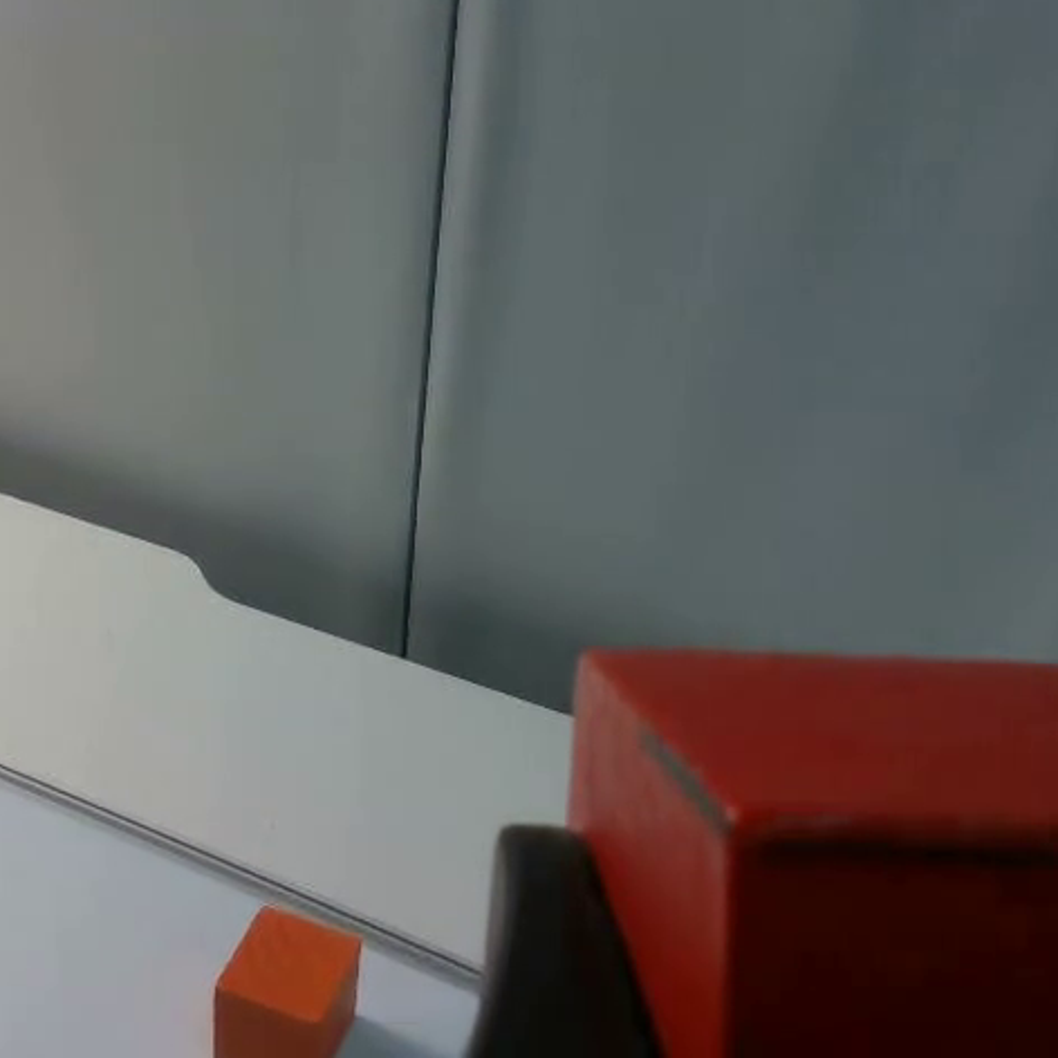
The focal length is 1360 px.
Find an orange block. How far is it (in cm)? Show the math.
Location: (288, 985)
Edges: (219, 980), (355, 990)
Span in the image = √((355 - 219)² + (990 - 980)²) = 136 px
True span ≈ 6.1 cm
Depth = focal length × true span / span in the image = 1360 × 6.1 / 136 = 61.0 cm
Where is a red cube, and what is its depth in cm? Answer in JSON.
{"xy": [826, 834], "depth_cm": 7.4}
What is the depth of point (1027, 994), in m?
0.074
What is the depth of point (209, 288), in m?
0.862
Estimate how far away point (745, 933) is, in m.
0.075
